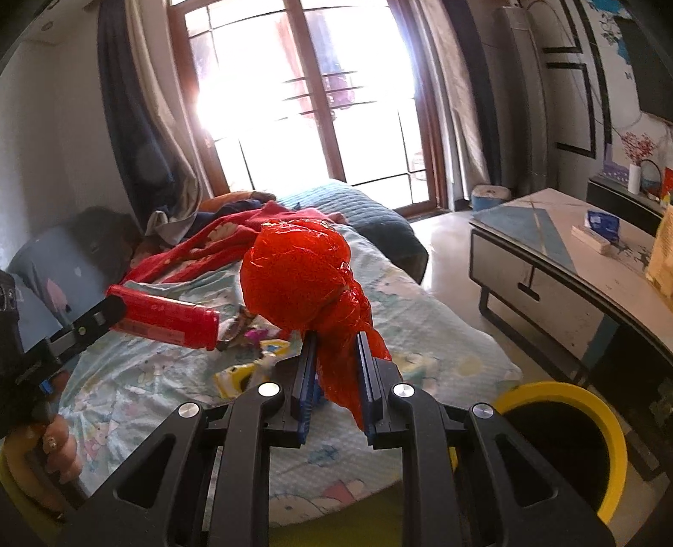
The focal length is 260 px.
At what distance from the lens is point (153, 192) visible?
1.104 metres

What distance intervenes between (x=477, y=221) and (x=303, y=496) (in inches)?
37.70

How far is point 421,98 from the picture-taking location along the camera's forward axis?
1.608 m

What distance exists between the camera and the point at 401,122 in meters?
1.741

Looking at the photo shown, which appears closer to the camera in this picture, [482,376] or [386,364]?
[386,364]

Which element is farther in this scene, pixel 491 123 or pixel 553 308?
pixel 491 123

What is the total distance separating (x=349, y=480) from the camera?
187mm

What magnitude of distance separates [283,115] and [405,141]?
94.7 cm

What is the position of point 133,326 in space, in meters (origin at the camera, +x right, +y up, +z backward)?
(-0.152, -0.039, -0.149)

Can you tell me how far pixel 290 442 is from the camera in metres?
0.063

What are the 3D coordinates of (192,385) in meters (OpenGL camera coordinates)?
(-0.208, -0.162, -0.312)

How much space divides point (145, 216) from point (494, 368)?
1.532m

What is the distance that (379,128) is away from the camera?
68.27 inches

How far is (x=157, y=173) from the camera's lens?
3.518 ft

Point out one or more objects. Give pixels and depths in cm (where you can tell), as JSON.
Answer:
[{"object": "yellow-rimmed bin", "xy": [611, 427]}, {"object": "knotted bag", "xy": [297, 273], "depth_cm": 11.2}]

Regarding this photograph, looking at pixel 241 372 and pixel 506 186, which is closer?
pixel 241 372

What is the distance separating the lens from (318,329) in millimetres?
116

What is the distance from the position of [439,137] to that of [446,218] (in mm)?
659
